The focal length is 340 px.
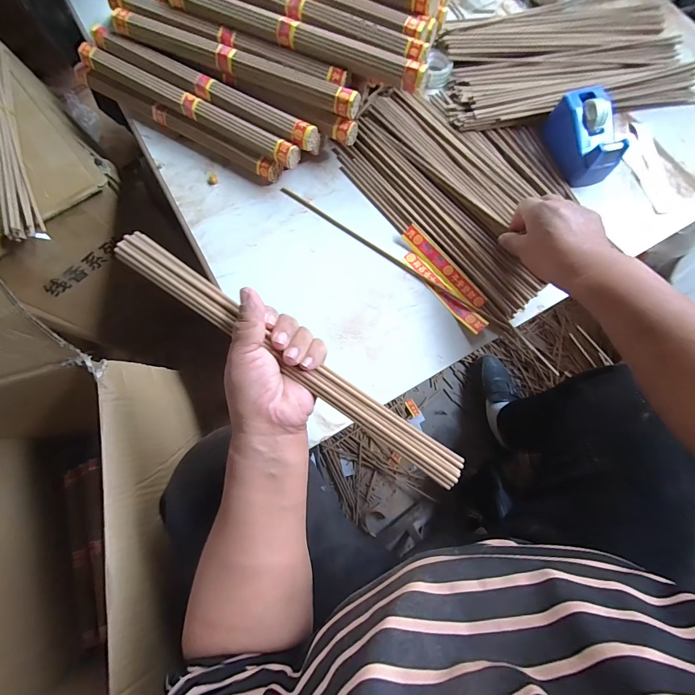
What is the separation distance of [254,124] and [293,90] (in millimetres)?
60

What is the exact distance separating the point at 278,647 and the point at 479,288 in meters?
0.376

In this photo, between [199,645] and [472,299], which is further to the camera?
[472,299]

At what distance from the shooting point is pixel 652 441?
0.351 m

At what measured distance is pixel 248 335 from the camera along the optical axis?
250mm

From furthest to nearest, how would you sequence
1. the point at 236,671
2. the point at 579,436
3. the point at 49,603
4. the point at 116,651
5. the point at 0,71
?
the point at 49,603 → the point at 0,71 → the point at 579,436 → the point at 116,651 → the point at 236,671

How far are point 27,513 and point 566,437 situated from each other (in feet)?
2.791

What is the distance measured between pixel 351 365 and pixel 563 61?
0.517 meters

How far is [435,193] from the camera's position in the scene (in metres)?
0.419

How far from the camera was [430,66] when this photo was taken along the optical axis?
1.523 ft

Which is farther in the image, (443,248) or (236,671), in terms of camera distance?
(443,248)

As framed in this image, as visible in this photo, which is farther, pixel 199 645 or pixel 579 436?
pixel 579 436

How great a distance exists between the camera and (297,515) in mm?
274

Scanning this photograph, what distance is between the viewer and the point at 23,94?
1.678 ft

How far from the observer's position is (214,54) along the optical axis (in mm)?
399

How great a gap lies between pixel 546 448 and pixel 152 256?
536 mm

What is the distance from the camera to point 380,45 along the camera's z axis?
36.9 cm

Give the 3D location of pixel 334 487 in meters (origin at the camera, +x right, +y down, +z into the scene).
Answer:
(-0.028, 0.304, 0.741)

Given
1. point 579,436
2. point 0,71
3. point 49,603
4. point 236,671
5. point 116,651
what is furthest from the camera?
point 49,603

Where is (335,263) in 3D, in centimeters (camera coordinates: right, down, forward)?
(-1.4, -10.0, 40.5)

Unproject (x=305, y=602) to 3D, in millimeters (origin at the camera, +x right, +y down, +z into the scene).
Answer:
(-34, 207, 276)

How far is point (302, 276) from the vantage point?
15.72 inches

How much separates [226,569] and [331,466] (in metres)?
0.512
